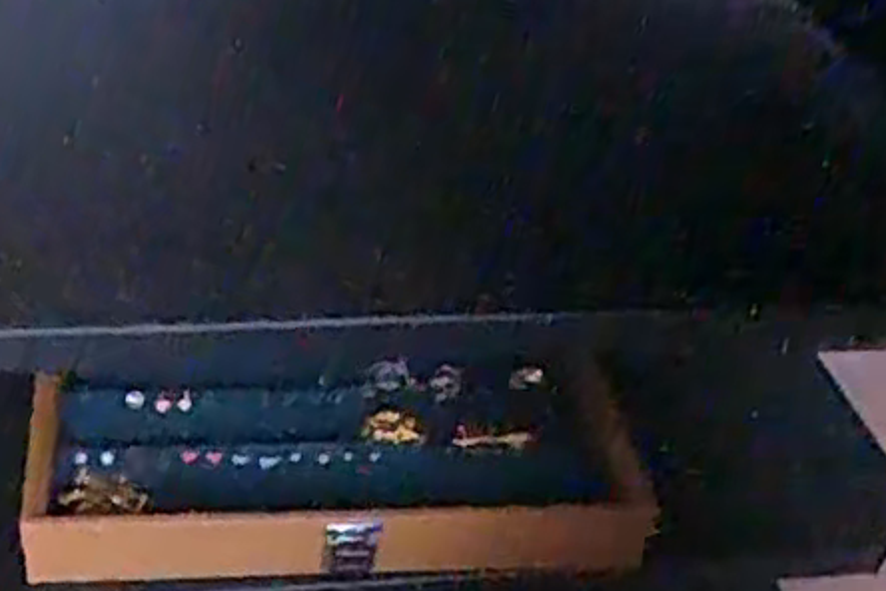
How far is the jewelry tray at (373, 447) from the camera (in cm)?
71.5
